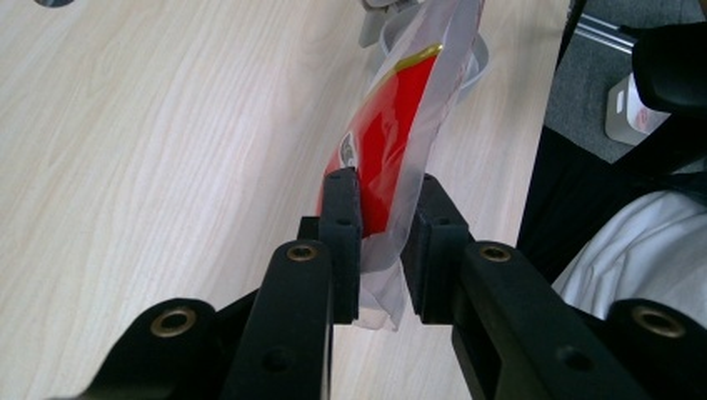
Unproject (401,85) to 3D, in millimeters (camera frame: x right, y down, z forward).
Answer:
(12, -30, 94)

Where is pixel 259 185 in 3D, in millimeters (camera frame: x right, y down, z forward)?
(-87, -14, 336)

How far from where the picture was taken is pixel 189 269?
0.314 metres

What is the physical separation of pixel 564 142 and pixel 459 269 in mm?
463

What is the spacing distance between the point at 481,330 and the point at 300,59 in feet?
1.148

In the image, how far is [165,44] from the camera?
358 millimetres

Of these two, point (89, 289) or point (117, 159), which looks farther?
point (117, 159)

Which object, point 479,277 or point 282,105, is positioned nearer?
point 479,277

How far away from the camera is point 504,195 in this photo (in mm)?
356

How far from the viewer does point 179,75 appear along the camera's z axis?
0.352m

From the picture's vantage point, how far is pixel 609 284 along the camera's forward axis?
354 mm

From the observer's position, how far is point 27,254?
0.304 meters

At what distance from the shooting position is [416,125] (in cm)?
8.8

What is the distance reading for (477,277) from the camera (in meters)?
0.070

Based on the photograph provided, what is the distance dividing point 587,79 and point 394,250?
1.248 meters

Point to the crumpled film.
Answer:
[392, 142]

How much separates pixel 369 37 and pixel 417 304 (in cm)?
30.3

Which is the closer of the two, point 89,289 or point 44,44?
point 89,289
